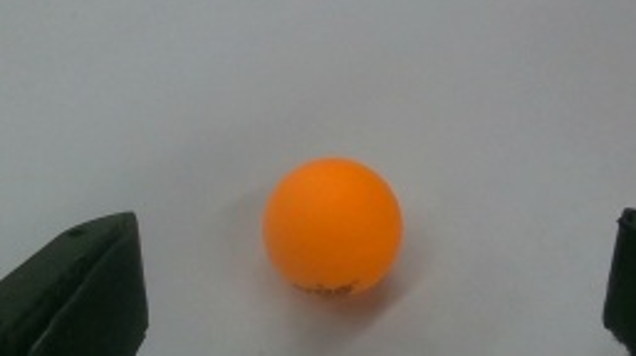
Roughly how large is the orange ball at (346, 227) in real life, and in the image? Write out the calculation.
Real size ~ 3.8 cm
Endpoints: (263, 227), (402, 227)
Apparent size = 402 - 263 = 139 px
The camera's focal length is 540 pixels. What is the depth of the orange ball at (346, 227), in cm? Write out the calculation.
Depth = focal length * real size / apparent size = 540 * 3.8 / 139 = 14.8 cm
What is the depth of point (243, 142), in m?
0.202
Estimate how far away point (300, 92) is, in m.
0.220
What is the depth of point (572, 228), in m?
0.188
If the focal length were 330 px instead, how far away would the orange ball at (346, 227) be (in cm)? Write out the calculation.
Depth = focal length * real size / apparent size = 330 * 3.8 / 139 = 9.0 cm
